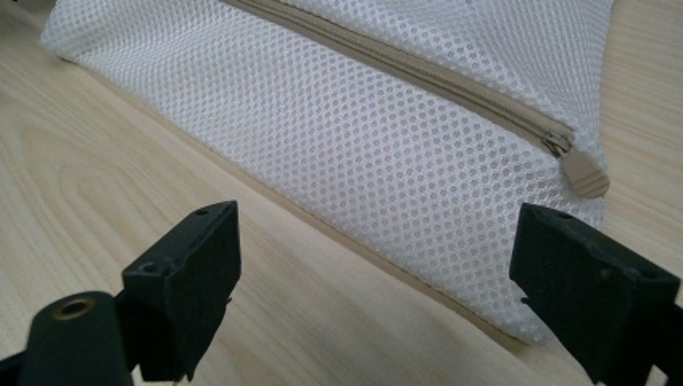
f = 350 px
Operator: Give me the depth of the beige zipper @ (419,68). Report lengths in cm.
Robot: 13.6 centimetres
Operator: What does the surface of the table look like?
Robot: It is pale with a streaky wood-grain pattern.
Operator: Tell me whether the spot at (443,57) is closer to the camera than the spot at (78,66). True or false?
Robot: True
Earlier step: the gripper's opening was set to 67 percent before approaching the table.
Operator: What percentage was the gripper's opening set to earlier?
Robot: 67 percent
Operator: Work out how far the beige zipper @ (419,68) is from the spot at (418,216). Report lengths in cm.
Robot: 5.7 centimetres
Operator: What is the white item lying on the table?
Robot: A mesh fabric bag
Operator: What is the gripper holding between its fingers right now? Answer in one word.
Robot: Nothing
